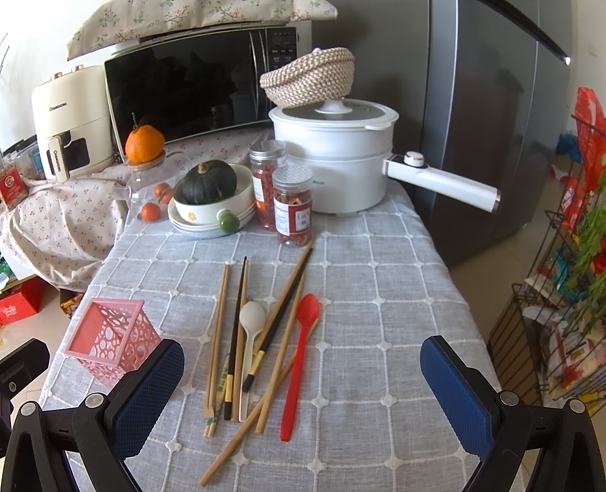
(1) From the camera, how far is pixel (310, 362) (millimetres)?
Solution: 298
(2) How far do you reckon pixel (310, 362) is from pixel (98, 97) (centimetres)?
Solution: 76.3
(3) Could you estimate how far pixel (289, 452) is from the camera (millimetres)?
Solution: 217
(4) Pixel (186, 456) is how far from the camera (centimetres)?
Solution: 20.6
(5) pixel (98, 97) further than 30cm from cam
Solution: yes
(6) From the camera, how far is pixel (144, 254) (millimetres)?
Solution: 445
